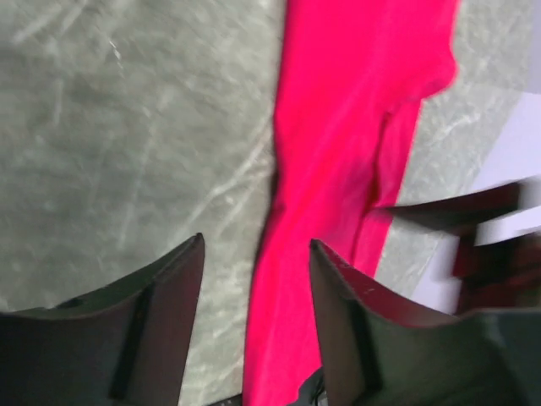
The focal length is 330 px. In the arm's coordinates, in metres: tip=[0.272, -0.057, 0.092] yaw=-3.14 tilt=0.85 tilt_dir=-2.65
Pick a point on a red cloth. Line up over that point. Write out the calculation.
Red cloth: pixel (361, 61)
Going straight down, the gripper lands at: (163, 185)
Offset right in the picture: about 0.174 m
Offset up in the picture: about 0.059 m
Picture right, in the arm's axes = (cos(yaw), sin(yaw)) = (cos(-3.14), sin(-3.14)) = (-1.000, -0.002)
Picture up, in the arm's axes = (-sin(yaw), cos(yaw)) = (0.002, -1.000)
Move = offset right * picture right + offset up * picture up = 0.174 * (-1.000, -0.002) + 0.059 * (0.002, -1.000) = (-0.174, -0.059) m
New position = tip + move = (0.272, -0.057) + (-0.174, -0.059) = (0.098, -0.116) m
Length of the move = sqrt((-0.174)^2 + (-0.059)^2) = 0.184 m
Lined up before the move (within 0.02 m)? 0.184 >= 0.02, so no
